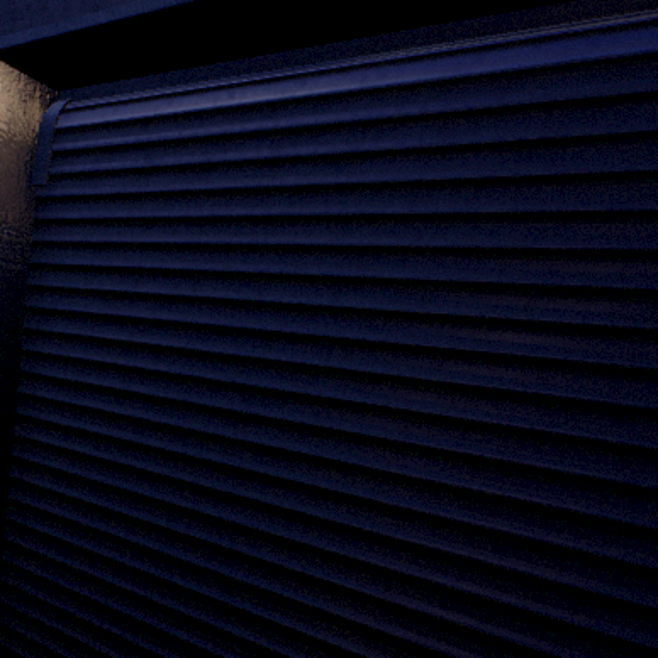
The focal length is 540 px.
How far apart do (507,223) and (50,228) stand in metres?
2.77

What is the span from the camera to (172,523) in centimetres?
279

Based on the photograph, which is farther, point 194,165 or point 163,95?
point 163,95

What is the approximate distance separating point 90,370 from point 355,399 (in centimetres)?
172

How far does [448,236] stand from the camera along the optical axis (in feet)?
7.38

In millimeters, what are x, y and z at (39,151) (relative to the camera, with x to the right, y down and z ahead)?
(-1771, -1060, 3581)

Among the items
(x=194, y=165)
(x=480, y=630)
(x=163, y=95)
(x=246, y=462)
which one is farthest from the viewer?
(x=163, y=95)

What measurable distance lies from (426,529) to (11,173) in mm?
3172

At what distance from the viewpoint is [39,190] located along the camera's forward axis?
11.8ft

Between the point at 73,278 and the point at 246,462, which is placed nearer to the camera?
the point at 246,462

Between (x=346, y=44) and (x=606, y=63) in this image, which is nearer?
(x=606, y=63)

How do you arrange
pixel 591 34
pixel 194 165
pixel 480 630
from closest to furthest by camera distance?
pixel 480 630
pixel 591 34
pixel 194 165

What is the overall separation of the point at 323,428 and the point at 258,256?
0.90m

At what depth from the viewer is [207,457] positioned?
8.94 ft

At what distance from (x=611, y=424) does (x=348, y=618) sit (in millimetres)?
1366

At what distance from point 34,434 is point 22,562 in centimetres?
81

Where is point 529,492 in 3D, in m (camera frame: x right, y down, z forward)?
(0.76, 0.62, 1.96)

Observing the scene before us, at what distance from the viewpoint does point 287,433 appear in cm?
251

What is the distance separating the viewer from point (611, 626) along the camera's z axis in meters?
1.77

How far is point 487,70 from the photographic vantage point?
2269 mm

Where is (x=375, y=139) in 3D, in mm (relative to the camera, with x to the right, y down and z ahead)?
(208, -802, 2470)

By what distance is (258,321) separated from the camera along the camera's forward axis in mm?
2665

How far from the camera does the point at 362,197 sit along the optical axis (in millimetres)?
2467
